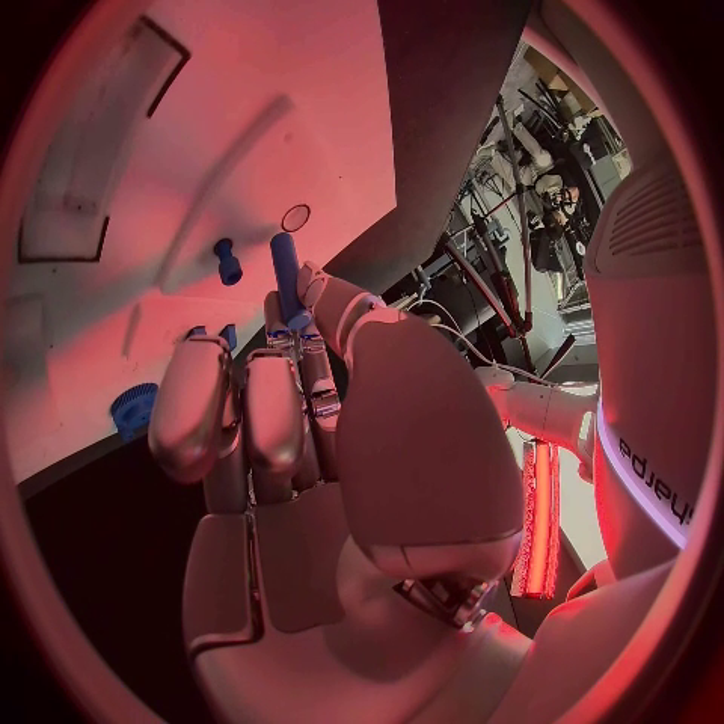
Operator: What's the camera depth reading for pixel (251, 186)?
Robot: 8.0 cm
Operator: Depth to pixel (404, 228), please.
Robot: 28.5 cm
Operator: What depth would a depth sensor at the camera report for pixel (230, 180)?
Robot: 7.0 cm
